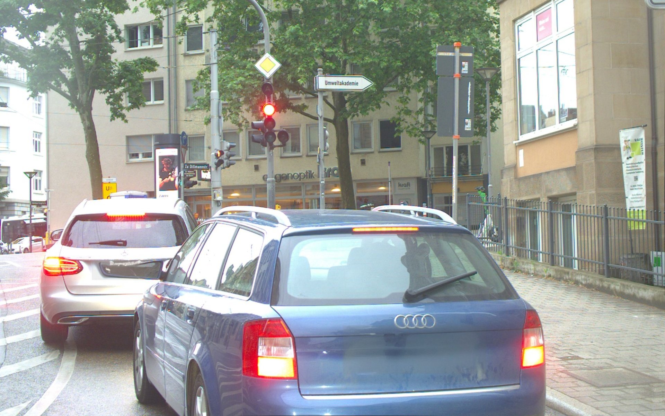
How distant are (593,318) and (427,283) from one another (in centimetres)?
813

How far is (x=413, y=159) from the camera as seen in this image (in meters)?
57.3

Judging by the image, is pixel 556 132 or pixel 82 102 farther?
pixel 82 102

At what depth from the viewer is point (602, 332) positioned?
1218 centimetres

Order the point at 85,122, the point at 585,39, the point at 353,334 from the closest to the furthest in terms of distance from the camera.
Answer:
the point at 353,334
the point at 585,39
the point at 85,122

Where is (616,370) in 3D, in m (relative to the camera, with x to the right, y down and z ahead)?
(2.36, 1.37, 9.79)

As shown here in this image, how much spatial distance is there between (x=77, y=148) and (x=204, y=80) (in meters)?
16.6

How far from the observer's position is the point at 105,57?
55.6 meters

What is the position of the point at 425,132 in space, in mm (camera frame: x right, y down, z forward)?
(4141, -3063, 51732)

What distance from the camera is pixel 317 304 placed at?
5.53 m

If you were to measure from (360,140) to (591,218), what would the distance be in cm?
4012

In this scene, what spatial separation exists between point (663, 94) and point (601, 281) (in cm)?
352

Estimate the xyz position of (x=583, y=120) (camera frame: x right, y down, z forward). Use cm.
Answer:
(416, -136, 1953)

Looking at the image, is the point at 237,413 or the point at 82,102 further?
the point at 82,102

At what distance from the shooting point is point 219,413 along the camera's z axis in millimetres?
5748

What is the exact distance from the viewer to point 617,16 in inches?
706

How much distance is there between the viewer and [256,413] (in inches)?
211

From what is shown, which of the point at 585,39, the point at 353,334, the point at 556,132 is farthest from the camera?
the point at 585,39

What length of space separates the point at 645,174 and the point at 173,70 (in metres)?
48.7

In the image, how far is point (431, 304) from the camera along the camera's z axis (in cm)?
549

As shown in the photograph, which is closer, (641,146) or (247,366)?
(247,366)

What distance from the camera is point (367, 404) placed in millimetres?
5341

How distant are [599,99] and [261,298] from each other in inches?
523
